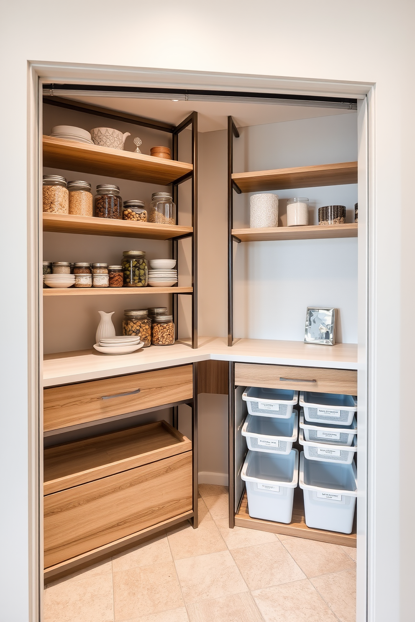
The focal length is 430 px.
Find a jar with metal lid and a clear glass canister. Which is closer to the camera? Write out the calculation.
Jar with metal lid: at (137, 325), depth ≈ 226.7 cm
Clear glass canister: at (55, 195), depth ≈ 184.6 cm
Compare the depths: 184.6 < 226.7
Closer: clear glass canister
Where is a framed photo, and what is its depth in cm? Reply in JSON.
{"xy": [320, 326], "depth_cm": 237.2}
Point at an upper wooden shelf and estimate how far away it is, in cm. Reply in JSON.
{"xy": [111, 162], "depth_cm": 204.4}
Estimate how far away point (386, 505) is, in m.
1.382
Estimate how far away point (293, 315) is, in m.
2.468
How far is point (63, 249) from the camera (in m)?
2.142
